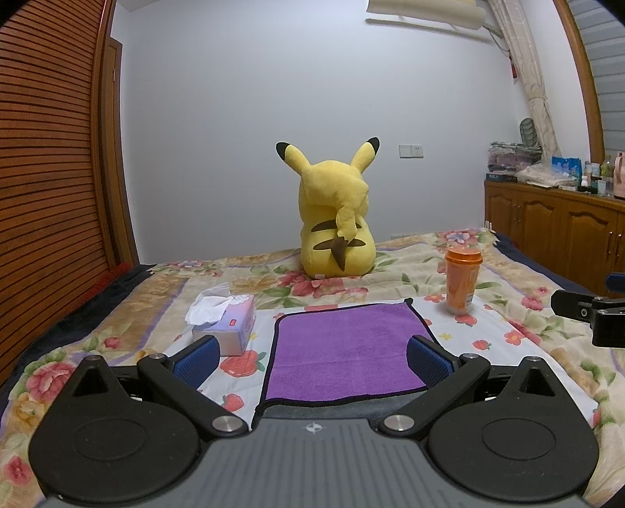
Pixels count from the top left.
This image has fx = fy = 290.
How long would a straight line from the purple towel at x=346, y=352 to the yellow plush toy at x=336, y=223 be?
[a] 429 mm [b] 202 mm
[a] 429 mm
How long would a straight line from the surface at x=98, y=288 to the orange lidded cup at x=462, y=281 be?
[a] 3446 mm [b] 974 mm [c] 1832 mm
[b] 974 mm
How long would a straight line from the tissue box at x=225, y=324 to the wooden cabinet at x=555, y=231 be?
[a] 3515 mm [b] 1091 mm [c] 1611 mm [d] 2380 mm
[c] 1611 mm
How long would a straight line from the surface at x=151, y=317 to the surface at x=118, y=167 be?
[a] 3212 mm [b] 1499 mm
[b] 1499 mm
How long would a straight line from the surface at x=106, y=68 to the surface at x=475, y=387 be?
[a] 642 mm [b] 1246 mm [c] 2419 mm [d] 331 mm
[b] 1246 mm
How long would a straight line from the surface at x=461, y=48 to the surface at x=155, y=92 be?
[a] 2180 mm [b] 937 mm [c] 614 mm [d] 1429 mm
[a] 2180 mm
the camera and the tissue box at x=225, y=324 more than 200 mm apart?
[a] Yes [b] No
[a] Yes
